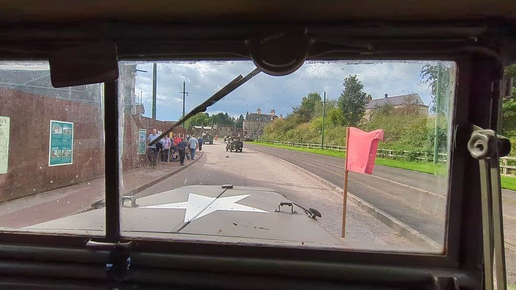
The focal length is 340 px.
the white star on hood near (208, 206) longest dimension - 0.50 meters
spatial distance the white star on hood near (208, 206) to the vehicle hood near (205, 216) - 0.11 meters
